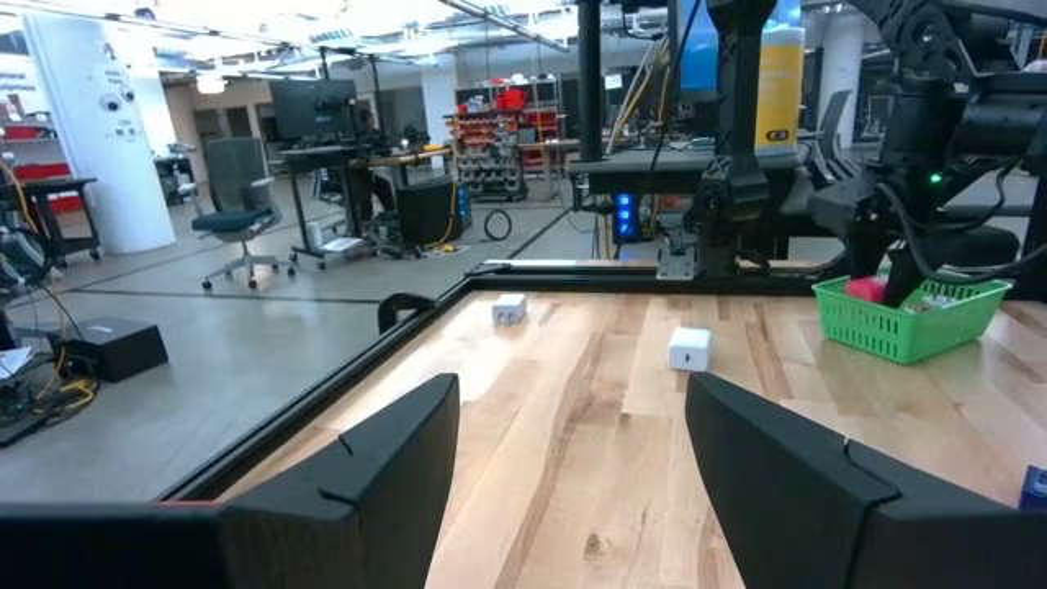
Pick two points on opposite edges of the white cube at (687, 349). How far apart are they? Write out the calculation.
True size ≈ 3.8 cm
Opposite edges: (669, 349), (710, 349)
Apparent size = 710 - 669 = 41 px
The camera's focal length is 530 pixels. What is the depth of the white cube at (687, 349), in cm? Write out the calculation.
Distance from the camera = focal length · true size / apparent size = 530 · 3.8 / 41 = 49.1 cm
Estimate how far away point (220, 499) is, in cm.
38.4
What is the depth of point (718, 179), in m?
0.66
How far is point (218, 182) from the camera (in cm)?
347.6
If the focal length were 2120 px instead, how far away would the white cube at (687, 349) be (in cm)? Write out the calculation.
Distance from the camera = focal length · true size / apparent size = 2120 · 3.8 / 41 = 196.5 cm
